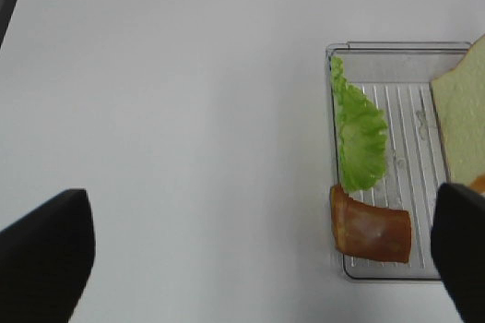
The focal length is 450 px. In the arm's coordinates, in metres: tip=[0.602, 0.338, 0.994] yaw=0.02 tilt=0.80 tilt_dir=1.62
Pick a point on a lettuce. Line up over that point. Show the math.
Lettuce: pixel (360, 125)
Where the gripper would land: (263, 281)
Offset right in the picture ≈ 0.088 m
Offset up in the picture ≈ 0.129 m
Picture right, in the arm's axes = (cos(yaw), sin(yaw)) = (cos(0.02), sin(0.02)) = (1.000, 0.020)
Picture up, in the arm's axes = (-sin(yaw), cos(yaw)) = (-0.020, 1.000)
Move = offset right × picture right + offset up × picture up = 0.088 × (1.000, 0.020) + 0.129 × (-0.020, 1.000) = (0.085, 0.131) m
Goal = tip + move = (0.602, 0.338) + (0.085, 0.131) = (0.687, 0.469) m
Distance to move = √(0.085² + 0.131²) = 0.156 m
Already lined up (within 0.02 m)? 0.156 ≥ 0.02, so no
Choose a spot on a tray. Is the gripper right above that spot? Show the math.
Tray: pixel (394, 72)
Where the gripper would land: (263, 281)
Offset right in the picture ≈ 0.124 m
Offset up in the picture ≈ 0.184 m
Picture right, in the arm's axes = (cos(yaw), sin(yaw)) = (cos(0.02), sin(0.02)) = (1.000, 0.020)
Picture up, in the arm's axes = (-sin(yaw), cos(yaw)) = (-0.020, 1.000)
Move = offset right × picture right + offset up × picture up = 0.124 × (1.000, 0.020) + 0.184 × (-0.020, 1.000) = (0.120, 0.186) m
Goal = tip + move = (0.602, 0.338) + (0.120, 0.186) = (0.722, 0.524) m
Distance to move = √(0.120² + 0.186²) = 0.221 m
Lined up (within 0.02 m)? 0.221 ≥ 0.02, so no
